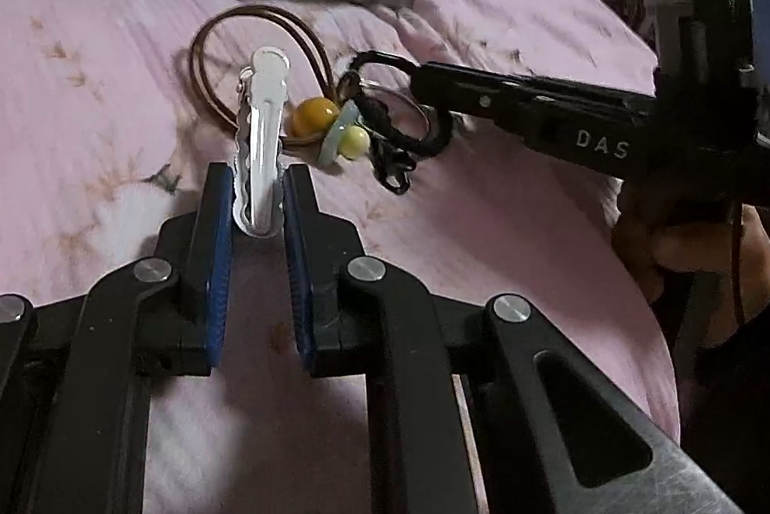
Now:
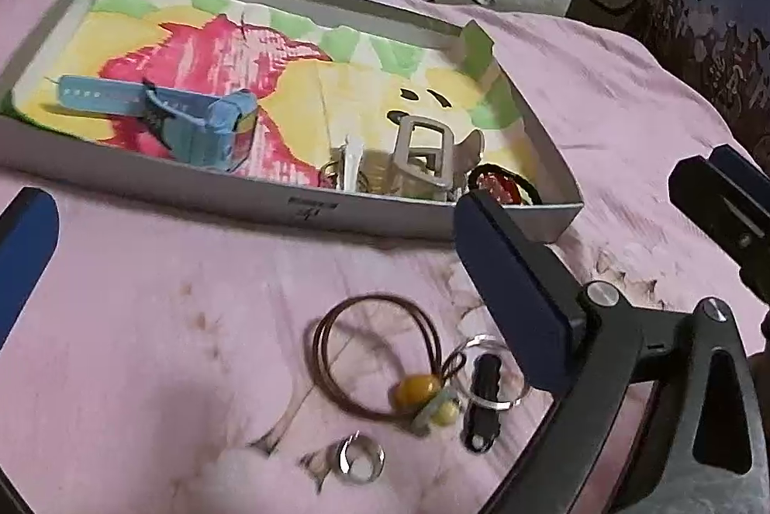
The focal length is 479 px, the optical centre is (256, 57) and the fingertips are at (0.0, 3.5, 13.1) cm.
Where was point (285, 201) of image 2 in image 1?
out of view
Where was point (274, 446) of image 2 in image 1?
[176, 182]
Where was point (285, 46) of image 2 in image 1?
out of view
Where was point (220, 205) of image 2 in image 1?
out of view
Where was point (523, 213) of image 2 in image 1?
out of view
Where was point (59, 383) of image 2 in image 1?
out of view
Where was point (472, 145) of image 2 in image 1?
out of view
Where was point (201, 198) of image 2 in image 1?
out of view
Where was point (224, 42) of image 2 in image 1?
out of view
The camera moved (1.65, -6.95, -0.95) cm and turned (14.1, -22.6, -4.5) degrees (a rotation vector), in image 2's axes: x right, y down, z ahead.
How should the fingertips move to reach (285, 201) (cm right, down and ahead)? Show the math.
Match in image 1: out of view, so can't triangulate
Depth by eye ≈ 21.6 cm
Right of the camera ≈ 1.4 cm
Down from the camera ≈ 6.7 cm
From the fingertips = (right, down, depth) - fingertips = (1.4, 6.7, 21.6) - (0.0, 3.5, 13.1) = (1.4, 3.2, 8.5) cm
Would the fingertips close on that exact spot? no
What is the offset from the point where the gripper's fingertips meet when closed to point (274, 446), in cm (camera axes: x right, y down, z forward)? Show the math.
Match in image 1: (176, 182)
Lens distortion: too large to triangulate
Depth by eye ≈ 12.0 cm
Right of the camera ≈ 0.6 cm
Down from the camera ≈ 12.9 cm
From the fingertips = (right, down, depth) - fingertips = (0.6, 12.9, 12.0) - (0.0, 3.5, 13.1) = (0.6, 9.4, -1.1) cm
Would the fingertips close on that exact spot? no
